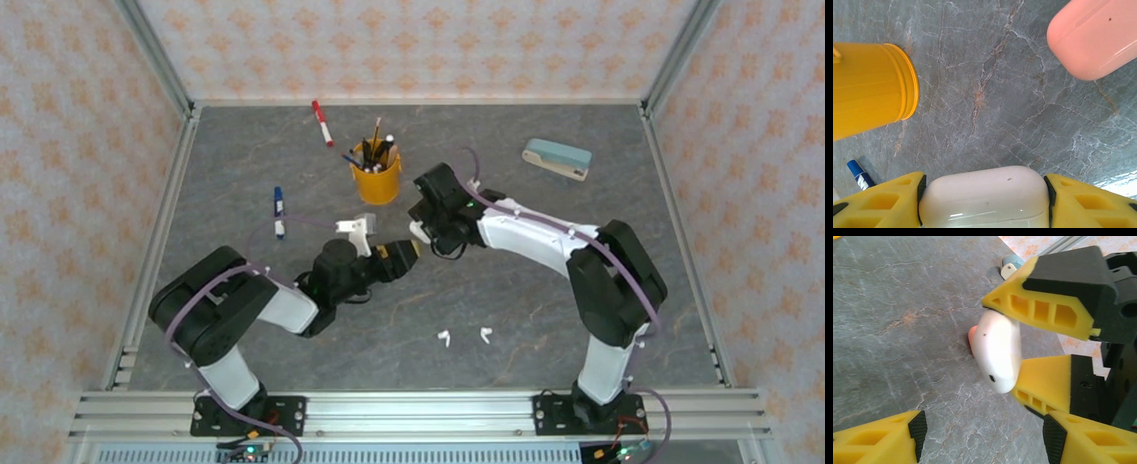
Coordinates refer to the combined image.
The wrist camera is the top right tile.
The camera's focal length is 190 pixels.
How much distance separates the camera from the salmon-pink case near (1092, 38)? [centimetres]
about 9.4 cm

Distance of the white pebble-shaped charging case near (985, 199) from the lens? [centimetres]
about 7.4 cm

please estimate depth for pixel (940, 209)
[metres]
about 0.074 m

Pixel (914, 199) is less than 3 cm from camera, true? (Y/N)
N

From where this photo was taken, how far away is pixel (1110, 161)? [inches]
about 4.9 in

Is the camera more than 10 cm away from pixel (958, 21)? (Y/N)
Y

